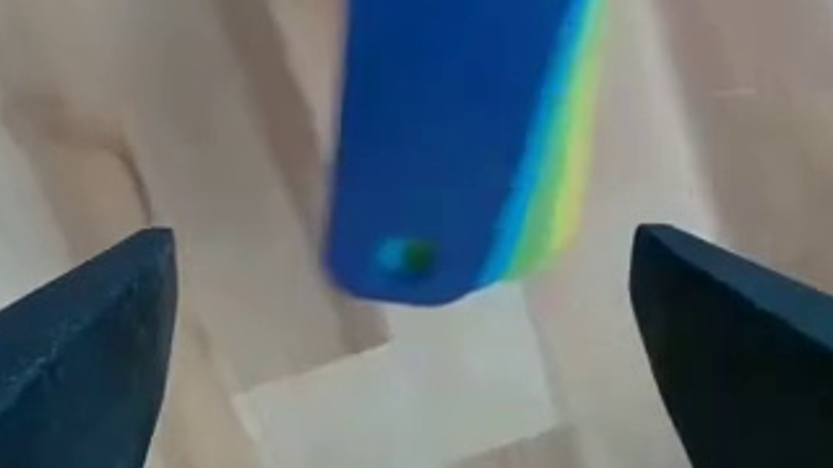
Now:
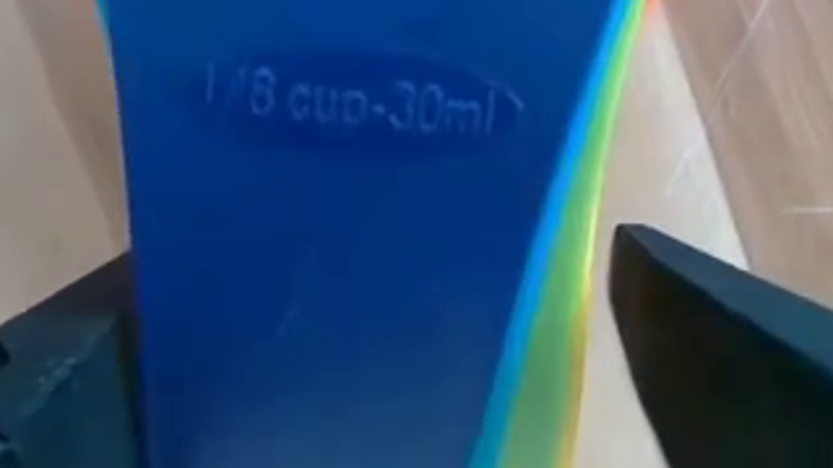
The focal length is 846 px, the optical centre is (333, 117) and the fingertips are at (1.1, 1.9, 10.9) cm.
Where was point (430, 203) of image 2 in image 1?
[506, 18]
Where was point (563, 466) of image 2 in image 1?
[563, 216]
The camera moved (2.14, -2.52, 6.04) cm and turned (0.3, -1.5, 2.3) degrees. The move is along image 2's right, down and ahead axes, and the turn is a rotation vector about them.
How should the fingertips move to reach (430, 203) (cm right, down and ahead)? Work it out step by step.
Same point in image 1: (506, 18)
Lens distortion: small
With the camera's turn undone = (506, 18) rotated by (-0.3, 1.5, -2.3) degrees = (525, 15)
Disparity in y = 15 - 203 = -188 px
Pixels from centre = 15 - 117 = -102 px
Depth = (focal length * move down - pixels from centre * move ahead) / disparity = (846 * (-2.52) - (-102) * 6.04) / (-188) = (-2131.92 - (-616.08)) / (-188) = -1515.84 / (-188) = 8.1 cm
Right of the camera = (x - centre x) * depth / focal length = (430 - 333) * 8.1 / 846 = 0.9 cm
Down from the camera = (y - centre y) * depth / focal length = (203 - 117) * 8.1 / 846 = 0.8 cm
Offset = (right, down, depth) - fingertips = (0.9, 0.8, 8.1) - (1.1, 1.9, 10.9) = (-0.2, -1.1, -2.8) cm
Would closing now pinch that exact spot? no
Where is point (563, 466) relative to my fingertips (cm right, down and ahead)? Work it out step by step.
Same point in image 1: (563, 216)
Lens distortion: small
With the camera's turn undone = (563, 216) rotated by (-0.3, 1.5, -2.3) degrees = (591, 211)
Disparity in y = 211 - 466 = -255 px
Pixels from centre = 211 - 117 = 94 px
Depth = (focal length * move down - pixels from centre * move ahead) / disparity = (846 * (-2.52) - 94 * 6.04) / (-255) = (-2131.92 - 567.76) / (-255) = -2699.68 / (-255) = 10.6 cm
Right of the camera = (x - centre x) * depth / focal length = (563 - 333) * 10.6 / 846 = 2.9 cm
Down from the camera = (y - centre y) * depth / focal length = (466 - 117) * 10.6 / 846 = 4.4 cm
Offset = (right, down, depth) - fingertips = (2.9, 4.4, 10.6) - (1.1, 1.9, 10.9) = (1.8, 2.5, -0.3) cm
Would closing now pinch that exact spot? no
